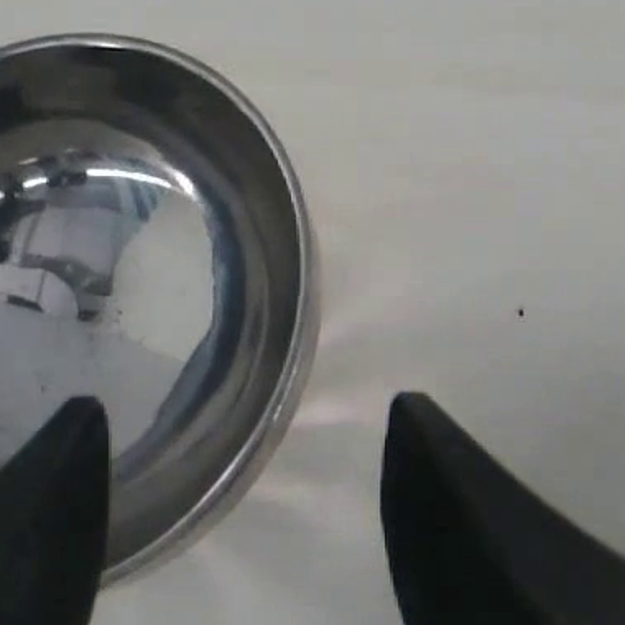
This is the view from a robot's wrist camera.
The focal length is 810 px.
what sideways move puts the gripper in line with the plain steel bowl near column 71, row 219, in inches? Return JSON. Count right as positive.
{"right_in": -1.8}

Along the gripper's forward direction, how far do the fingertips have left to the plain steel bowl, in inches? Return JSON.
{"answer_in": 4.2}

